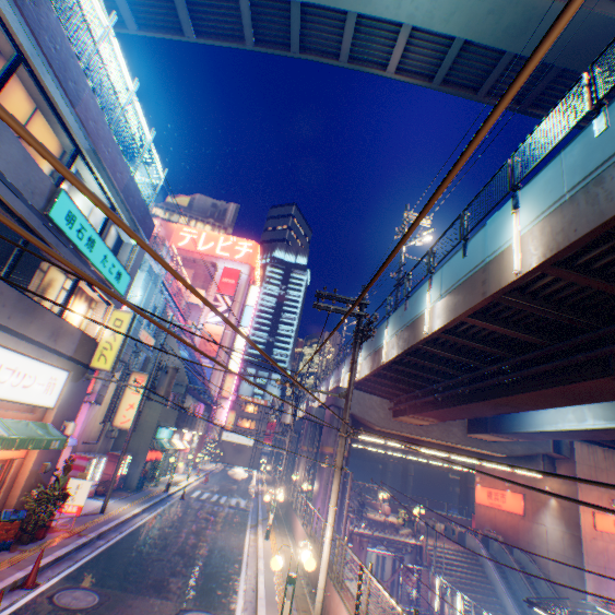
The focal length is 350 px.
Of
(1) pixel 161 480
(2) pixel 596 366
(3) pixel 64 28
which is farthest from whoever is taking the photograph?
(1) pixel 161 480

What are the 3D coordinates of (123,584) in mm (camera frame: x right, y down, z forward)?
(-5366, 8104, 9908)

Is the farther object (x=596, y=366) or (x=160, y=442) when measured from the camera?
(x=160, y=442)

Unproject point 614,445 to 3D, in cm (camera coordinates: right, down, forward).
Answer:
(2164, 976, 2525)

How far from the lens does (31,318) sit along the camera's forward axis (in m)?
9.68

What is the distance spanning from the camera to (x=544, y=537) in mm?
25845

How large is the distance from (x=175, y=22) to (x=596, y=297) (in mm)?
23999

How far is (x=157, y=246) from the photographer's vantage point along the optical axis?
1174 inches

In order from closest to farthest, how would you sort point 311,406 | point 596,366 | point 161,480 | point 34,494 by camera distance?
1. point 596,366
2. point 34,494
3. point 161,480
4. point 311,406

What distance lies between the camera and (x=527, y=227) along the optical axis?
890 cm

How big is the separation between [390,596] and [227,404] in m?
43.2

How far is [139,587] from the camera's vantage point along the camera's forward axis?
998 centimetres

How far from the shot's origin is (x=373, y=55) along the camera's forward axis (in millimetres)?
19461

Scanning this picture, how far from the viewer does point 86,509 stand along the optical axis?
615 inches

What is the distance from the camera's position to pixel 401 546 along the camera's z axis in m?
26.2

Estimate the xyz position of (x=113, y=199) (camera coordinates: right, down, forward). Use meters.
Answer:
(-7.11, -3.93, 12.59)

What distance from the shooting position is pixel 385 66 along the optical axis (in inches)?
784

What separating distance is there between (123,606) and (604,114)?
51.9 ft

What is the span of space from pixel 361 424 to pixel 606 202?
21810 mm

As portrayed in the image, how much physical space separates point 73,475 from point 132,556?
6813 millimetres

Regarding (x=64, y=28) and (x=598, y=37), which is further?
(x=598, y=37)

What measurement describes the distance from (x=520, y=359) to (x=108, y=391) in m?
20.2

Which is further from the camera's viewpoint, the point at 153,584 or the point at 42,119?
the point at 153,584
